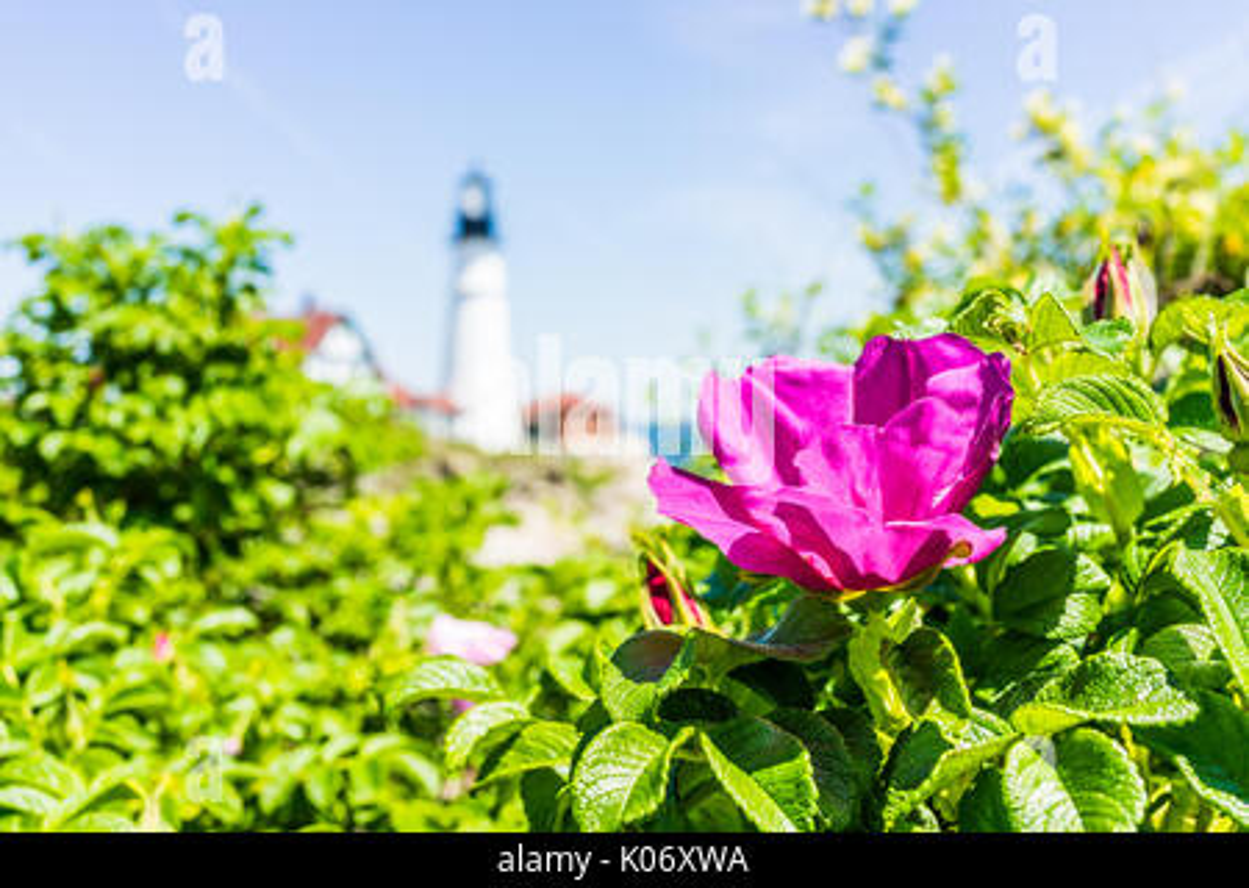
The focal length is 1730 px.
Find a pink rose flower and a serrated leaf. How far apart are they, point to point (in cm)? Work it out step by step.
Pink rose flower: pixel (847, 464), depth ~ 38.2 cm
Serrated leaf: pixel (1106, 695), depth ~ 36.8 cm
Offset across the image ~ 7.2 cm
Depth offset = 38.2 - 36.8 = 1.4 cm
Distance = sqrt(offset across the image**2 + depth offset**2) = sqrt(7.2**2 + 1.4**2) = 7.3 cm
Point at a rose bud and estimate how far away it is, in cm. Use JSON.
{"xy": [1122, 289], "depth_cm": 47.4}
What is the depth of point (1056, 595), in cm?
43.7
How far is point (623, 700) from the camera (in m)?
0.395
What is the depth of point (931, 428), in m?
0.379
